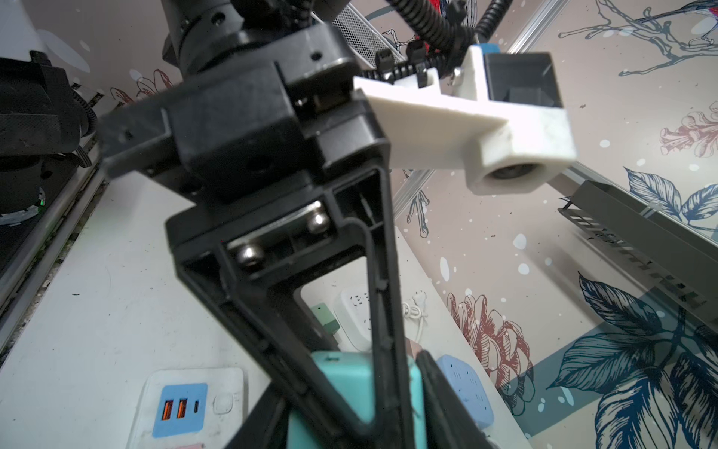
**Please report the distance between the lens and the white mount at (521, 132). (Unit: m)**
0.089 m

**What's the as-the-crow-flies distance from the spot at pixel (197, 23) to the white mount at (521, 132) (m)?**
0.126 m

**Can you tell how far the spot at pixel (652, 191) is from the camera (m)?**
0.466 m

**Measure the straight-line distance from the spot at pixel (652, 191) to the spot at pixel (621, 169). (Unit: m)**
0.061 m

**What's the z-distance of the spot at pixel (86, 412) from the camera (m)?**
0.197 m

